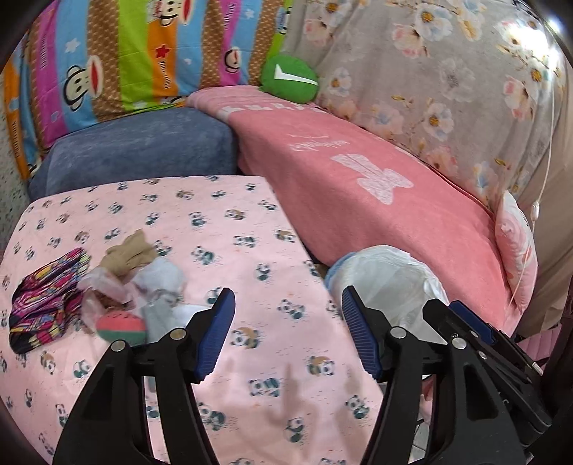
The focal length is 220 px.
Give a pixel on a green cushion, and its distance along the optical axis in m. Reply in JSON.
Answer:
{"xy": [289, 79], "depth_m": 1.047}

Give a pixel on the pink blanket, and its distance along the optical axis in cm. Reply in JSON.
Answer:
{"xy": [376, 201], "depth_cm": 49.6}

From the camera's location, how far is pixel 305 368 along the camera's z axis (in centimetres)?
23.4

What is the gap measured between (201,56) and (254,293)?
3.452 ft

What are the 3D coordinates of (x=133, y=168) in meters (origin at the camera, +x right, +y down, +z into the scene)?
(-0.465, -0.194, 0.528)

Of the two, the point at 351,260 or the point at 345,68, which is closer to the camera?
the point at 351,260

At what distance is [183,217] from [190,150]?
43.0cm

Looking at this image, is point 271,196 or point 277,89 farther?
point 277,89

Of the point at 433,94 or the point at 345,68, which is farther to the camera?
the point at 345,68

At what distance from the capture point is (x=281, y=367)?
0.753 ft

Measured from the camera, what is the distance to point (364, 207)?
0.494 m

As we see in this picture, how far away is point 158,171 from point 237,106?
0.431m

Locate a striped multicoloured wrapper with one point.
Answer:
(47,301)

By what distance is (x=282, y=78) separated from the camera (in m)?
1.041

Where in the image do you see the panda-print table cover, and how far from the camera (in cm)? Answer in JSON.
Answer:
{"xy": [251, 251], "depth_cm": 35.1}

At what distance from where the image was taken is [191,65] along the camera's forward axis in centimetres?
72.3

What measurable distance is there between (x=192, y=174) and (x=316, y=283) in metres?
0.624

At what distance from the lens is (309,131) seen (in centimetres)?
74.8

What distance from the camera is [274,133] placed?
64.5 cm

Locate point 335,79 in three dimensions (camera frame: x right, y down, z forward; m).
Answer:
(0.267, -0.857, 1.000)

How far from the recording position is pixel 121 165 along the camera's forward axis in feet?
1.616
